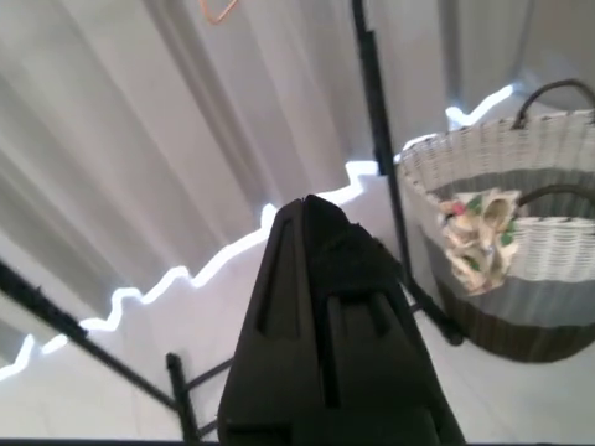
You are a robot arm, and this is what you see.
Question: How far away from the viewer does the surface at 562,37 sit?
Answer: Roughly 137.7 centimeters.

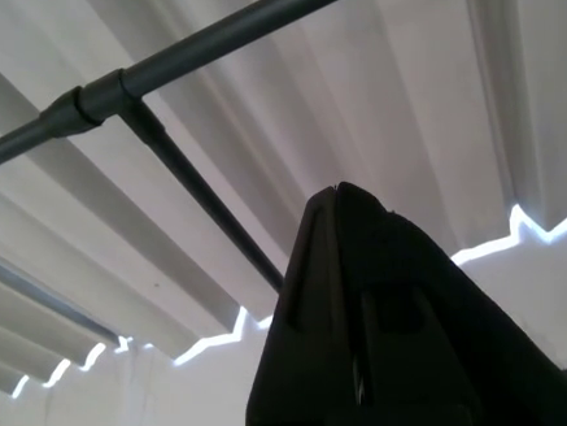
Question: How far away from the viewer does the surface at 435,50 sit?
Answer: Roughly 84.9 centimeters.

